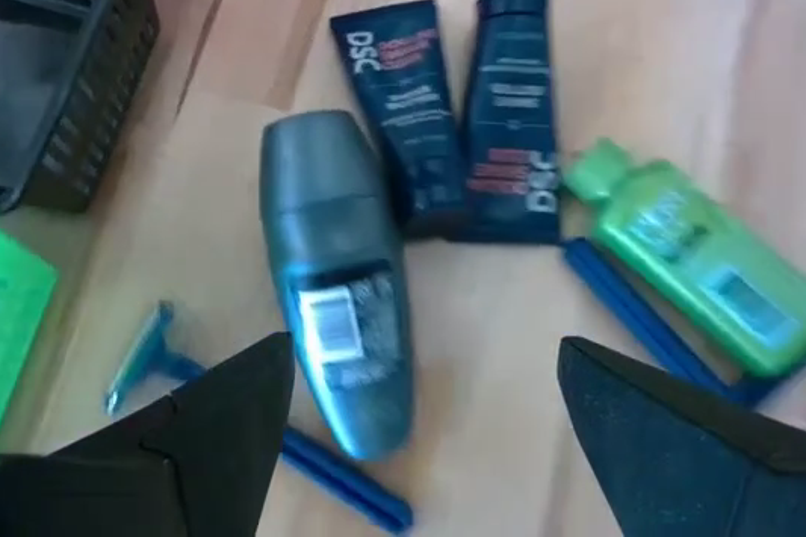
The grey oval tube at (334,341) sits 5.1cm from the gripper's fingertips.
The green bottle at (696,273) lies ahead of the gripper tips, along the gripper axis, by 6.1cm.
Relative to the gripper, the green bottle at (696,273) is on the right.
